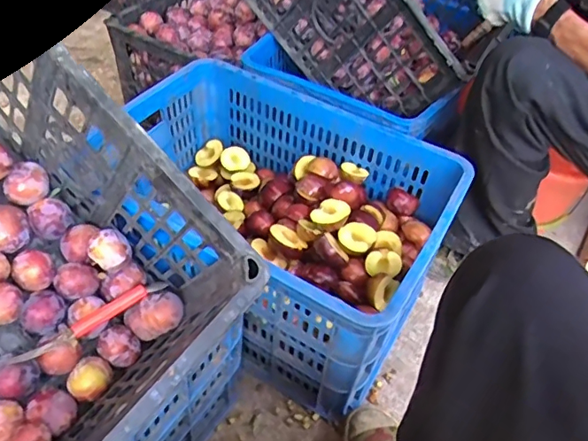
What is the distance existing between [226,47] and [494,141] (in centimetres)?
58.4

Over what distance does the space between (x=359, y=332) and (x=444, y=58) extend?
472 millimetres

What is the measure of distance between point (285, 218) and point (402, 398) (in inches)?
14.05

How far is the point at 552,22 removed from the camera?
664 mm

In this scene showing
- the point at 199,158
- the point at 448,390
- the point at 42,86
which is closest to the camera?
the point at 448,390

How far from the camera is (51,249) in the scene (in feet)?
2.196

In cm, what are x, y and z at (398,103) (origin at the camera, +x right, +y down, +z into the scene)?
(19.3, -21.7, 95.6)

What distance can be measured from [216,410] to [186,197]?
419 mm

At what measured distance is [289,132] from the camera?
933 mm

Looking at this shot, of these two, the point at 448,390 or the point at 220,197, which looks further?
the point at 220,197

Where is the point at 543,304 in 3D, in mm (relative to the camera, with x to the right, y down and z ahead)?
(184, 62, 382)

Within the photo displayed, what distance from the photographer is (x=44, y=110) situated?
0.552 metres

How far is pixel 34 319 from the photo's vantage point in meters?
0.600

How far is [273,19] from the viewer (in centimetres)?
98.0

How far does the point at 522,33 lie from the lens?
0.720 meters

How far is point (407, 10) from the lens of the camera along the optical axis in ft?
2.625

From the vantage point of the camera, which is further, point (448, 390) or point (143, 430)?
point (143, 430)

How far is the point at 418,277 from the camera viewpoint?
638 mm

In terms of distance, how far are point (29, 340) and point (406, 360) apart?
607 millimetres

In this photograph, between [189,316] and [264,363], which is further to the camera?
[264,363]

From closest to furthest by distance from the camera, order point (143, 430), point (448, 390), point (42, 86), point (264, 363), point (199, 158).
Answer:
point (448, 390) → point (42, 86) → point (143, 430) → point (264, 363) → point (199, 158)

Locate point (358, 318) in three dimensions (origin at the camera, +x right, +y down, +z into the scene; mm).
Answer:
(74, 114, 599)

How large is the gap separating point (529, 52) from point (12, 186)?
68.8 centimetres
